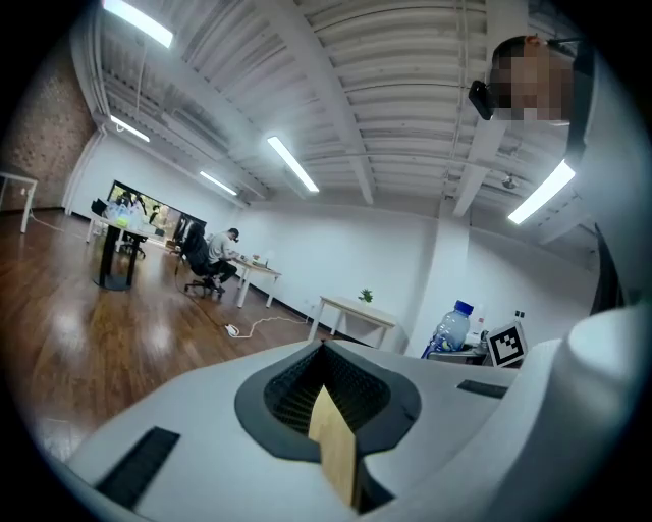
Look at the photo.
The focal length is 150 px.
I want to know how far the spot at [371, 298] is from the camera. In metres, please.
~2.00 meters
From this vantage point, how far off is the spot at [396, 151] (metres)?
~1.61 meters
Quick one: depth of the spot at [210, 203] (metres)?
~3.95 meters
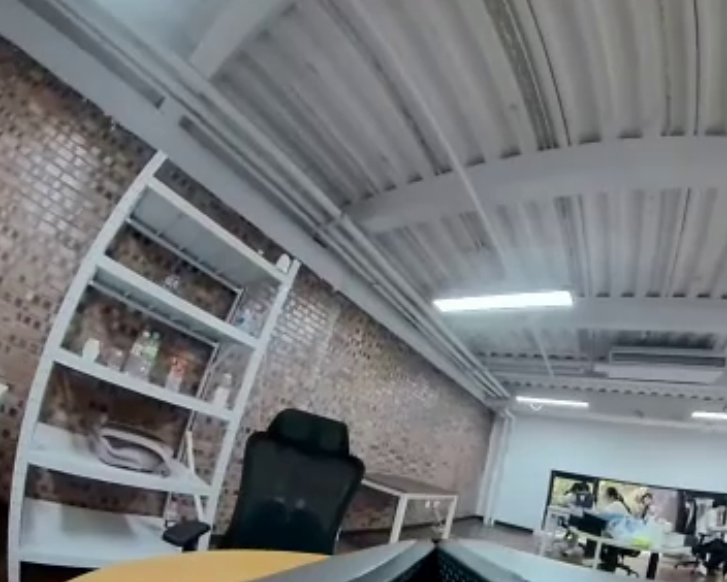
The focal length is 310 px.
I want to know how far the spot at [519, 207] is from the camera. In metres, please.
~2.00 meters
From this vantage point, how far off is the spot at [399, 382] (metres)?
~3.20 meters
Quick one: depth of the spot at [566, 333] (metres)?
~2.99 meters
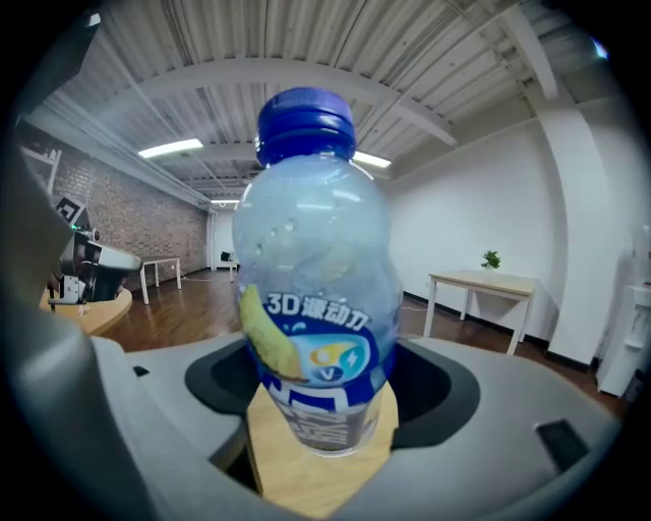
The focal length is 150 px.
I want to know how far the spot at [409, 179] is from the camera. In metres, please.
~2.43 meters
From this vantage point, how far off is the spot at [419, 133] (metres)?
~1.71 meters
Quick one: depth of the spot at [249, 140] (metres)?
~2.02 meters
